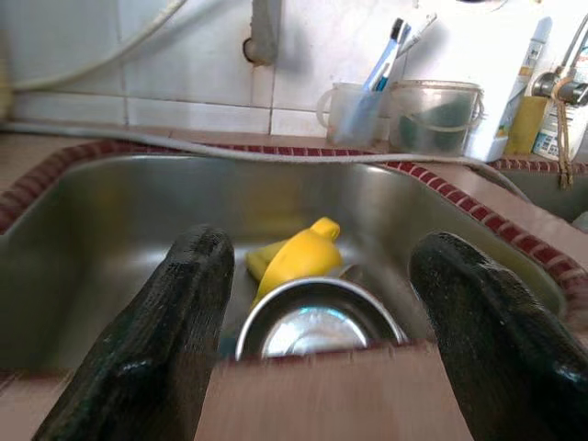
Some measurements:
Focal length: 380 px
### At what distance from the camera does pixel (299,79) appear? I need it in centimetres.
51.4 centimetres

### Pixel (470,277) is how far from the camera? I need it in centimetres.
7.7 centimetres

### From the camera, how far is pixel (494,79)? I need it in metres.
0.496 metres

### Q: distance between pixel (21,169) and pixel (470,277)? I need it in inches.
14.7 inches

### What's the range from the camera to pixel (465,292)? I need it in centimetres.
7.8 centimetres

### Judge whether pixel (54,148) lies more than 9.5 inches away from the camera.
Yes

